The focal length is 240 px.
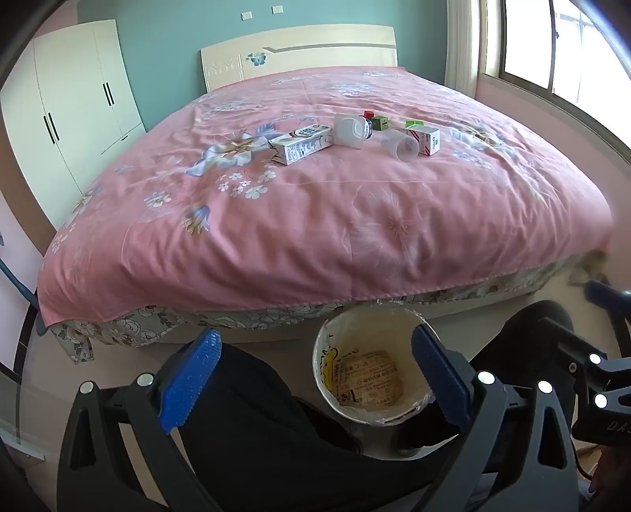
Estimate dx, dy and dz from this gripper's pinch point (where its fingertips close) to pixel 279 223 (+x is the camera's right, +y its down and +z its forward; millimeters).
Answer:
(-50, -86, 182)

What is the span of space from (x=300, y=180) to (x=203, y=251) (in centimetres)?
17.2

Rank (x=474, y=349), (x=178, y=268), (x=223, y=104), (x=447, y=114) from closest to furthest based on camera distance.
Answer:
(x=178, y=268), (x=447, y=114), (x=474, y=349), (x=223, y=104)

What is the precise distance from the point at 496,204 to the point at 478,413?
0.386 metres

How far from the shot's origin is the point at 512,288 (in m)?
0.447

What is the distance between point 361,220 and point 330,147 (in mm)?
191

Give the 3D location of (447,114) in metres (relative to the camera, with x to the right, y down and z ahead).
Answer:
(0.379, -0.435, 0.538)

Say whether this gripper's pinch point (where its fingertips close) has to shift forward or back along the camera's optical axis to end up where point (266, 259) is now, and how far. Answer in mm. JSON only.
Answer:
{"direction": "forward", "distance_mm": 183}

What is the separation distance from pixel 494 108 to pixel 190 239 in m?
2.226

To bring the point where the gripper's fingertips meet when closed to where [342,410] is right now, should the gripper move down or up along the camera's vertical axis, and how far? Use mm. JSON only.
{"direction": "down", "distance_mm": 229}

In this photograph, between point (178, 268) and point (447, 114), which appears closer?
point (178, 268)

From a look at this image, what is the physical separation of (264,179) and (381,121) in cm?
33.2

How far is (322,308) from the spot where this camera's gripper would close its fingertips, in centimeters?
31.5

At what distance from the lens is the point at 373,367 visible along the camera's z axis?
0.650 metres

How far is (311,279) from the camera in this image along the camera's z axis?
33.3 centimetres

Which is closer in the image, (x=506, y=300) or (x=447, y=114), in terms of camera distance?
(x=447, y=114)

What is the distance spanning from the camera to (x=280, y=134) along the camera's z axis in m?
0.488

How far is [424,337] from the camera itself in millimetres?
92

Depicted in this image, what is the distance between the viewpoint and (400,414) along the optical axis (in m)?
0.335

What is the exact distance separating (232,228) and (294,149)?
0.561 ft

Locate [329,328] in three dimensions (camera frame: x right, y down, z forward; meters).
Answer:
(0.022, 0.134, 0.476)

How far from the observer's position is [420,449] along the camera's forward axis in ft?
1.555

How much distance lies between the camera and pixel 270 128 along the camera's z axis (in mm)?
525

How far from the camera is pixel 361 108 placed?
61.4 cm

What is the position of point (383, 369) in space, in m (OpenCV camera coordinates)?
(0.190, 0.314, 0.639)

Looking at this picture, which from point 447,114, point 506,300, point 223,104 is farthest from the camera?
point 223,104

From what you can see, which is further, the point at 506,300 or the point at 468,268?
the point at 506,300
